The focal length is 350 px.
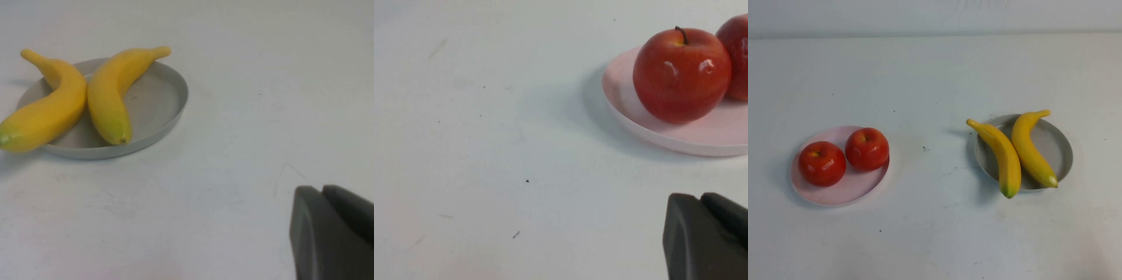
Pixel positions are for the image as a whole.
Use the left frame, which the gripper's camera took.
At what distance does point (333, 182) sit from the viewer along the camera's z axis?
234mm

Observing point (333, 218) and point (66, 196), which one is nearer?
point (333, 218)

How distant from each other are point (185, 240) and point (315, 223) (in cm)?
12.4

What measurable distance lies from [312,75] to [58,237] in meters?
0.260

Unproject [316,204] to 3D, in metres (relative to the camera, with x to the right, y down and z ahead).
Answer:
(0.038, 0.017, 0.099)

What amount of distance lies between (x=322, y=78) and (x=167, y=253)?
227mm

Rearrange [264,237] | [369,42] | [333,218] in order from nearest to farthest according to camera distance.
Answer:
[333,218]
[264,237]
[369,42]

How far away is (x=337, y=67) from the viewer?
344mm

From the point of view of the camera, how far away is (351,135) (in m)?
0.269

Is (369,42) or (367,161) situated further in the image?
(369,42)

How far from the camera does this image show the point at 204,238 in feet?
0.670

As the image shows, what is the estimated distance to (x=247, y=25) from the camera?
0.415 m

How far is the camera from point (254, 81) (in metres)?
0.324

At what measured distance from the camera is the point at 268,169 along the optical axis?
243 mm

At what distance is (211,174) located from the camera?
0.240m

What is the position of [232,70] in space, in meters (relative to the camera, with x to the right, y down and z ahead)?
(0.049, -0.070, 0.338)

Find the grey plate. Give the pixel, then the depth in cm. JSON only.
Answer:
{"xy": [158, 104], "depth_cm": 29.3}

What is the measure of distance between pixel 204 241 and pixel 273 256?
0.039m
